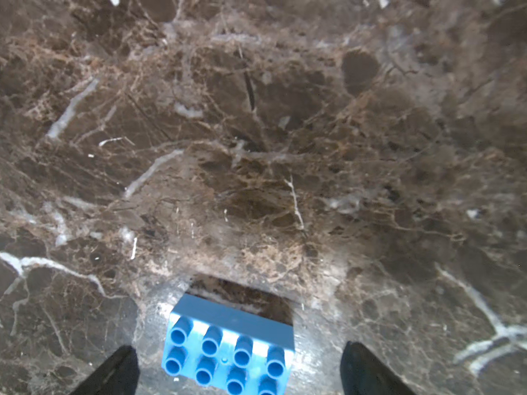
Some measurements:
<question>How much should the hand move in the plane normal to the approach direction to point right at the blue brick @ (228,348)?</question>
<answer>0.7 centimetres left, then 2.0 centimetres down.</answer>
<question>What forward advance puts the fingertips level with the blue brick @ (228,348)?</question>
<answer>Roughly 1.9 centimetres.</answer>
